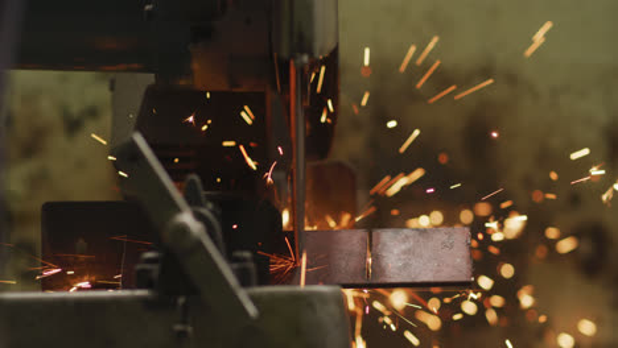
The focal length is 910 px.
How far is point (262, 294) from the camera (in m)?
0.439
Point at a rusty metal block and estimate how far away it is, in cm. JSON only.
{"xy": [388, 257], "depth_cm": 62.0}
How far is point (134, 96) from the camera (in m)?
0.731
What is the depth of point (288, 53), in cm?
53.3
